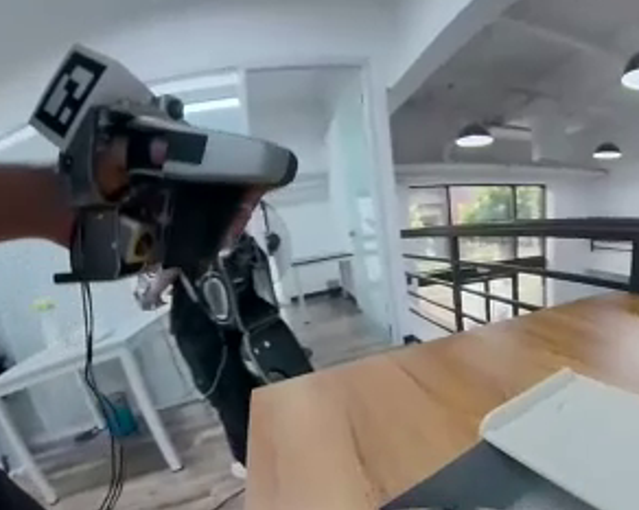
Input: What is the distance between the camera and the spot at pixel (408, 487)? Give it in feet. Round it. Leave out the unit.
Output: 1
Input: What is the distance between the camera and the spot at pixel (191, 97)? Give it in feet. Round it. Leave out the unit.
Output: 9
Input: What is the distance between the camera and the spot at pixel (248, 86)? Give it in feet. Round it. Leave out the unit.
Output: 10
